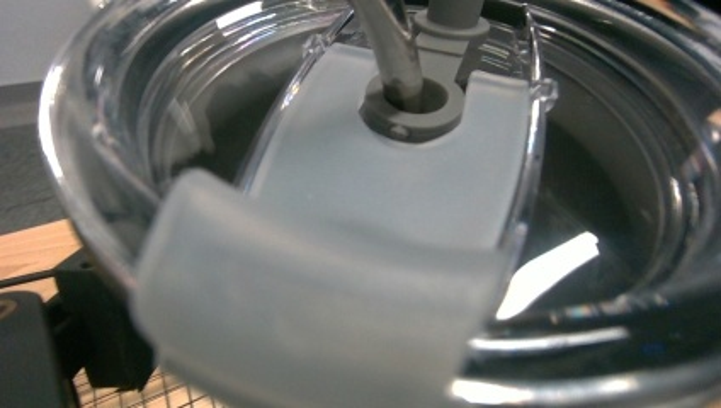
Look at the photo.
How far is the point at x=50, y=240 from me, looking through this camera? 31.6cm.
